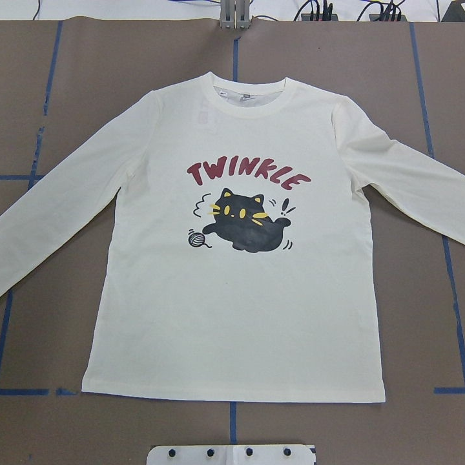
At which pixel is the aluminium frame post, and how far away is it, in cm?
(234, 14), 98.9 cm
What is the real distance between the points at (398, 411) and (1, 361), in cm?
67.3
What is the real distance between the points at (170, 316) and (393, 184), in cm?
50.0
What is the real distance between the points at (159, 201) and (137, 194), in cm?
4.5
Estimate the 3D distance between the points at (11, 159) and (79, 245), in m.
0.24
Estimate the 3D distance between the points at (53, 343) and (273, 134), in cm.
57.6
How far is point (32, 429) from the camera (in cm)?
73.3
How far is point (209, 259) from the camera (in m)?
0.83
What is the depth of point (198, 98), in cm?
96.1
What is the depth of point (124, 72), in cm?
98.5
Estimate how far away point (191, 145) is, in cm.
92.8
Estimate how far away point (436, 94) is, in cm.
97.9
